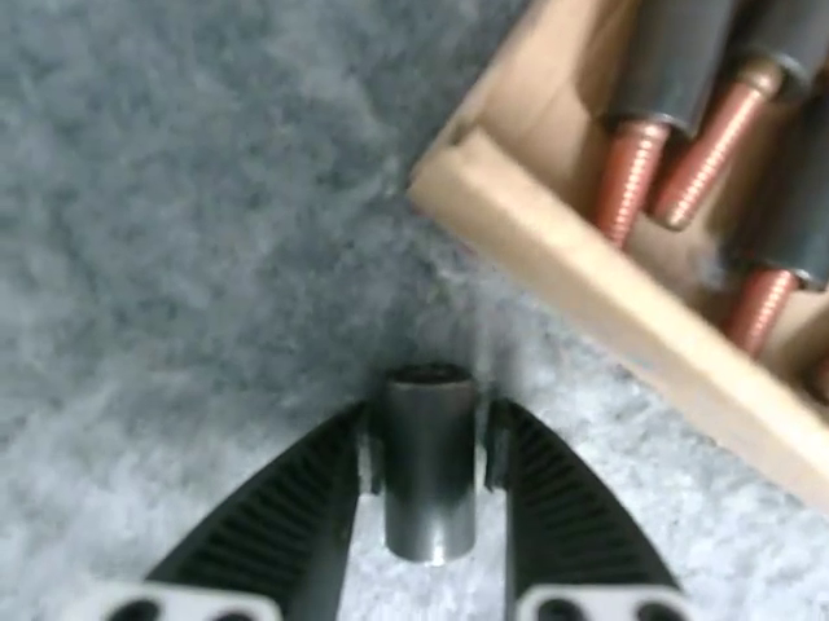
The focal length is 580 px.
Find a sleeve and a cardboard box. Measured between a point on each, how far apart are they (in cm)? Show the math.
Sleeve: pixel (428, 471), depth ≈ 10.1 cm
Cardboard box: pixel (583, 278), depth ≈ 6.4 cm
Gap across the image ≈ 3.6 cm
Depth gap = 10.1 - 6.4 = 3.7 cm
Total distance = √(gap across the image² + depth gap²) = √(3.6² + 3.7²) = 5.2 cm
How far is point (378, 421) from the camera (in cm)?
11.1
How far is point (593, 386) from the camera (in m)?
0.117
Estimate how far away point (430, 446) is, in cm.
10.1
